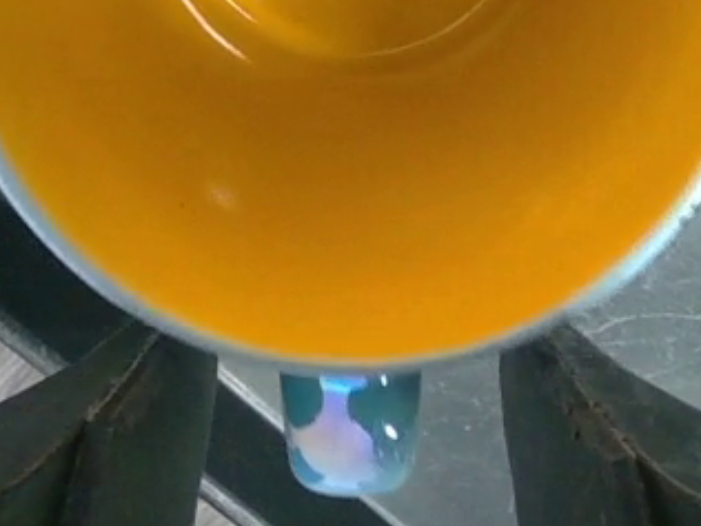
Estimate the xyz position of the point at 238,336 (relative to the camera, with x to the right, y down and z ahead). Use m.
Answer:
(-0.012, 0.008, 0.103)

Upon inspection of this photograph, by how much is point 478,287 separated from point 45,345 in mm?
142

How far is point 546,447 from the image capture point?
0.103 meters

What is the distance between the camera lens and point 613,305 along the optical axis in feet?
0.798

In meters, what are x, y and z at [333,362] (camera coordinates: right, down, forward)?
(-0.002, 0.010, 0.102)

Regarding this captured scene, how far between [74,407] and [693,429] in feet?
0.193

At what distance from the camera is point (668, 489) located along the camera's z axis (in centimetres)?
7.0

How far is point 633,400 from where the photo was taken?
0.318 feet

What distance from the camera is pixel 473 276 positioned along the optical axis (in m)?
0.109

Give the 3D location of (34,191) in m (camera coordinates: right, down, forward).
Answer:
(-0.032, -0.007, 0.099)

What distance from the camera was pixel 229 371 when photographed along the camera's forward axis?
0.251 meters

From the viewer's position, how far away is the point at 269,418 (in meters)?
0.260

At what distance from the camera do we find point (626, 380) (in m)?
0.103

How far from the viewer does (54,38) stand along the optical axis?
11.0 centimetres
